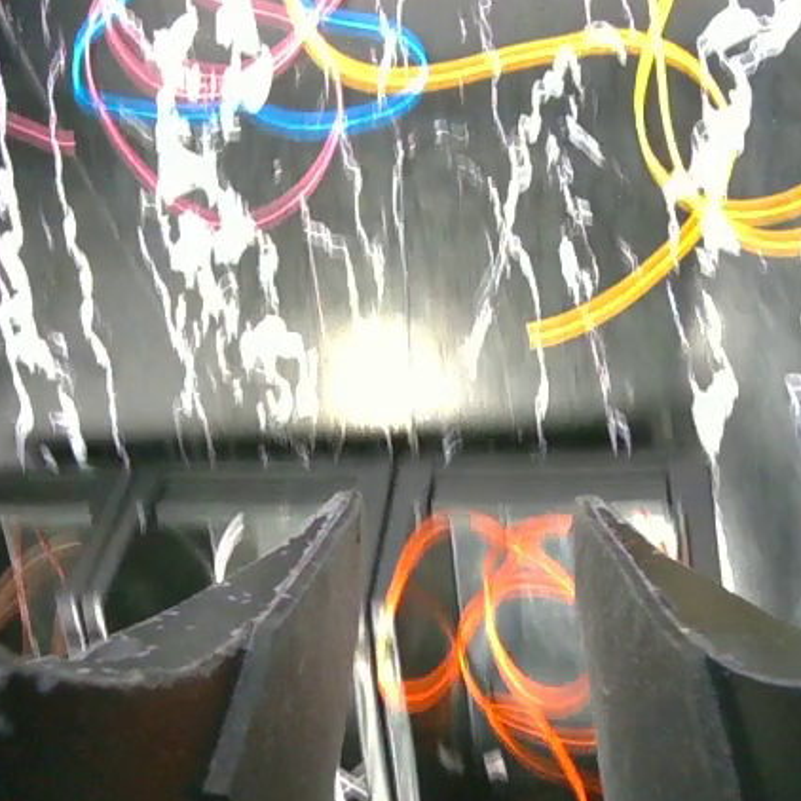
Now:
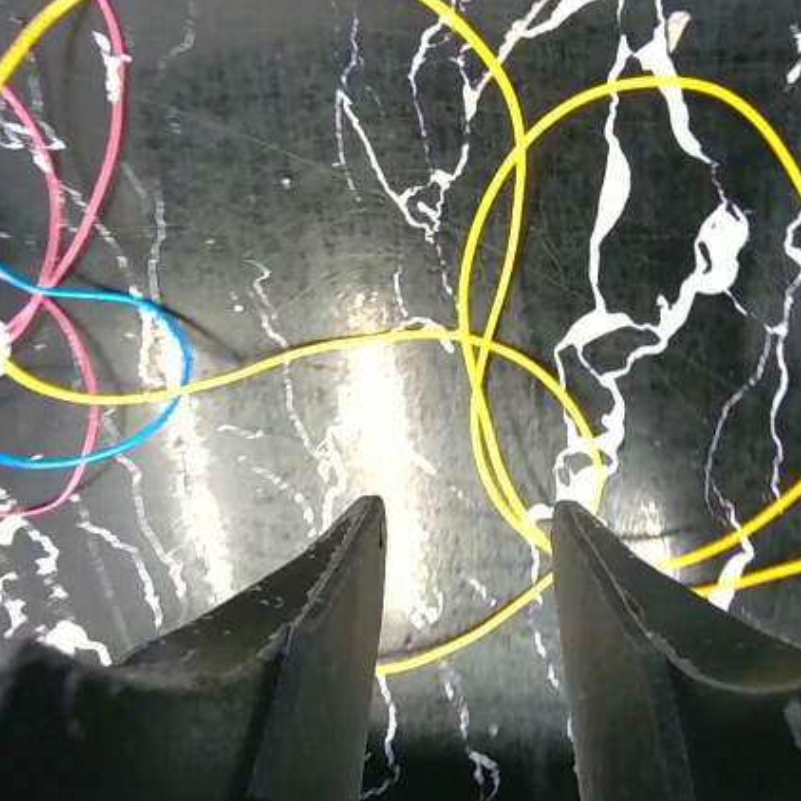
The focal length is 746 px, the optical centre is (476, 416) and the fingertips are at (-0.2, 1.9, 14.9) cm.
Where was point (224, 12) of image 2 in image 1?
out of view
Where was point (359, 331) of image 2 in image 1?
[553, 35]
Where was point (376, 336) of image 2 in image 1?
[566, 39]
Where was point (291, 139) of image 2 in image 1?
out of view
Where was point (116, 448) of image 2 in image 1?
[348, 157]
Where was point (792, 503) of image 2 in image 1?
out of view
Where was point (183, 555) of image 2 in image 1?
[386, 252]
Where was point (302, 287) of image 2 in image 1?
[513, 4]
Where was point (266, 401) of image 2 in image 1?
[475, 103]
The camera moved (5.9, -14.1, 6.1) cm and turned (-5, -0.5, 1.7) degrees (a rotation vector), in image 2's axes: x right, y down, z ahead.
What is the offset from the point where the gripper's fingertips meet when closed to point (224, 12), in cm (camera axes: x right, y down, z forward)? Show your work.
In image 1: out of view, so can't triangulate
Depth: about 17.9 cm
Right of the camera = (x - centre x) * depth / focal length = (224 - 476) * 17.9 / 746 = -6.0 cm
Down from the camera = (y - centre y) * depth / focal length = (12 - 416) * 17.9 / 746 = -9.7 cm
Offset = (right, down, depth) - fingertips = (-6.0, -9.7, 17.9) - (-0.2, 1.9, 14.9) = (-5.8, -11.6, 3.0) cm
Between the fingers? no
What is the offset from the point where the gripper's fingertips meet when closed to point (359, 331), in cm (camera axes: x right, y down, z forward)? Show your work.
In image 1: (553, 35)
Lens distortion: small
Corrected for the turn = (553, 35) rotated by (5, 0.5, -1.7) degrees = (551, -54)
Shift in y = -54 - 331 = -385 px
Pixels from centre = -54 - 416 = -470 px
Depth = (focal length * move down - pixels from centre * move ahead) / shift = (746 * (-14.1) - (-470) * 6.1) / (-385) = (-10518.6 - (-2867)) / (-385) = -7651.6 / (-385) = 19.9 cm
Right of the camera = (x - centre x) * depth / focal length = (359 - 476) * 19.9 / 746 = -3.1 cm
Down from the camera = (y - centre y) * depth / focal length = (331 - 416) * 19.9 / 746 = -2.3 cm
Offset = (right, down, depth) - fingertips = (-3.1, -2.3, 19.9) - (-0.2, 1.9, 14.9) = (-2.9, -4.2, 5.0) cm
Between the fingers? no
